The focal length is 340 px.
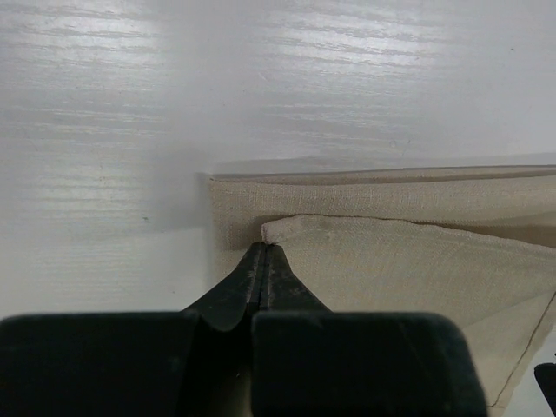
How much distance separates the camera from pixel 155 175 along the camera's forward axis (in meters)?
0.144

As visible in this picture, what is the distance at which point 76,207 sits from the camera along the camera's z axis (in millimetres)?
144

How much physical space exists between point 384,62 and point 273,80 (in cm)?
4.8

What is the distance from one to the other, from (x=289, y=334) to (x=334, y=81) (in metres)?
0.130

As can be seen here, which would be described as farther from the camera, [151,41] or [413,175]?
[413,175]

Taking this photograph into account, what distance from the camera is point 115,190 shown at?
0.144m

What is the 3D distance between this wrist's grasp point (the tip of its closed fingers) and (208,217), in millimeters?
32

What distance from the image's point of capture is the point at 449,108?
159 millimetres

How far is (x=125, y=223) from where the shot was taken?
0.498 ft

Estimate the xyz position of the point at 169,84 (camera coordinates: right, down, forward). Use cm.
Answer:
(-4.3, -4.9, 13.0)

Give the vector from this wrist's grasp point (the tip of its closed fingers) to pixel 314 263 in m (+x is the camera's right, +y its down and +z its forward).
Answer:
(0.023, 0.009, 0.025)

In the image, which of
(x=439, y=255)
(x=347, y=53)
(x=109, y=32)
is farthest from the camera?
(x=439, y=255)

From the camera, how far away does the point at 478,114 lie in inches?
6.44

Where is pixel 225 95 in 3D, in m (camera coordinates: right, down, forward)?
(-0.022, -0.047, 0.136)

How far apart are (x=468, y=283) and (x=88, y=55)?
223 millimetres

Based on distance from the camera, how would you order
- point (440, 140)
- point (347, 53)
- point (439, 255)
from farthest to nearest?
point (439, 255) → point (440, 140) → point (347, 53)

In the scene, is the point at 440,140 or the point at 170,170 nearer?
the point at 170,170

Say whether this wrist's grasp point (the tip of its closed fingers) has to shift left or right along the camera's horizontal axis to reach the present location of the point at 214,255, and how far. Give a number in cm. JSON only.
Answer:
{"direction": "left", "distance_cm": 2.7}

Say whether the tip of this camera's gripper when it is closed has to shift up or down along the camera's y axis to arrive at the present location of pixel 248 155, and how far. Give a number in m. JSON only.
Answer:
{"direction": "up", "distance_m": 0.042}

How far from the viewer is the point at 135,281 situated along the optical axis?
16.7cm

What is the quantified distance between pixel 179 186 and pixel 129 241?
3.6 centimetres

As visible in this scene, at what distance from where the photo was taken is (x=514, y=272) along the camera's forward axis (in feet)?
0.673

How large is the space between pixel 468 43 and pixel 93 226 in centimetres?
18.3

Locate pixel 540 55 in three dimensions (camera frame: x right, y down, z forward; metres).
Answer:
(0.121, -0.074, 0.157)

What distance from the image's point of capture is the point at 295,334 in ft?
0.108

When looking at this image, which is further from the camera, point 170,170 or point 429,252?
point 429,252

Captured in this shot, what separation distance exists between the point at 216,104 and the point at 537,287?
23.2 centimetres
